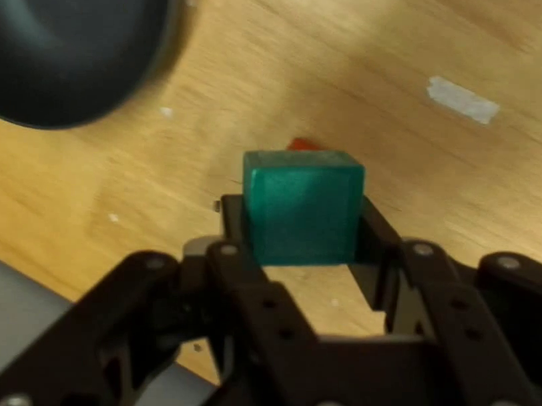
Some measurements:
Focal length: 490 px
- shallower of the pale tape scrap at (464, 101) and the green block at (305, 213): the green block
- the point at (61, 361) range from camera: 83 millimetres
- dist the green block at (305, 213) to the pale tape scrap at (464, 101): 187 millimetres
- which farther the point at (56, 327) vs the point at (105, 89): the point at (105, 89)
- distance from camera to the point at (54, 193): 360 millimetres
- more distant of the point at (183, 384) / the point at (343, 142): the point at (183, 384)
